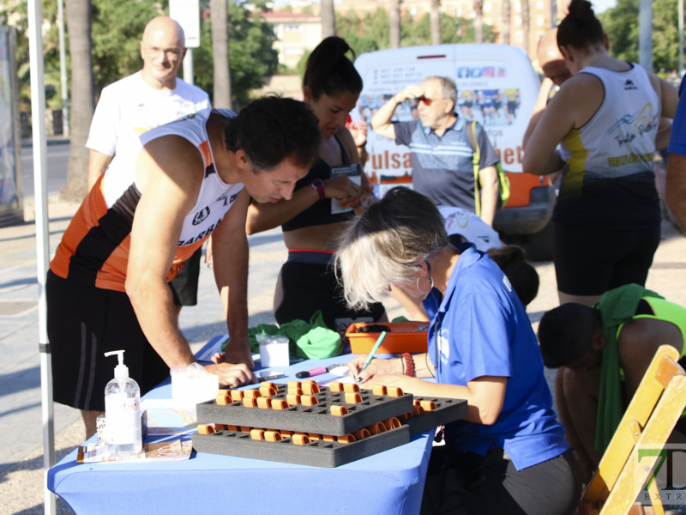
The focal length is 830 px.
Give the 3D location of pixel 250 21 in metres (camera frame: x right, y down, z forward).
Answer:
(-8.29, -21.23, 74.17)

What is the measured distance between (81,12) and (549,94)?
32.8 ft

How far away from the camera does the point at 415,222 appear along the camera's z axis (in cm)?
228

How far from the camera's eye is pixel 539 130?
363cm

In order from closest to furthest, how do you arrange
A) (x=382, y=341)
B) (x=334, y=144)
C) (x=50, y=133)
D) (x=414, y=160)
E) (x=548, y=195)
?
1. (x=382, y=341)
2. (x=334, y=144)
3. (x=414, y=160)
4. (x=548, y=195)
5. (x=50, y=133)

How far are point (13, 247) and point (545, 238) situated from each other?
5.94 meters

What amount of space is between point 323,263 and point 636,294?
1.23m

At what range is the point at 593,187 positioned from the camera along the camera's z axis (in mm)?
3604

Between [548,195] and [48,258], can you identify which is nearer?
[48,258]

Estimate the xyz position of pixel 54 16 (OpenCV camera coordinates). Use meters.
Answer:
(-14.75, -12.30, 41.71)

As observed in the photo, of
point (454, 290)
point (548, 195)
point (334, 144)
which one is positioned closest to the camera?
point (454, 290)

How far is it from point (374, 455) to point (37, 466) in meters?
2.41

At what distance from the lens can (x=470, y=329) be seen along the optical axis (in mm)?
2158

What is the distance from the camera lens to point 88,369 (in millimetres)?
2564

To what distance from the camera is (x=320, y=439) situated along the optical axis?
5.82 feet

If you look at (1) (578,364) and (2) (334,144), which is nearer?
(1) (578,364)

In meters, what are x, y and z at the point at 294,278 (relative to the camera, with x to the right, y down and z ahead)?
(-0.20, 0.09, 3.47)

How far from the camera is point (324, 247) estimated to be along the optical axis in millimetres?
3499

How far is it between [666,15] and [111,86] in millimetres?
54489

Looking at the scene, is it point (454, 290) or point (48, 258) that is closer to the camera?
point (454, 290)

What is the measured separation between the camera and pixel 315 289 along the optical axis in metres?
3.45

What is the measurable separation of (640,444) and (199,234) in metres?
1.36

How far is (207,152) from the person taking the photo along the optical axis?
7.51 ft
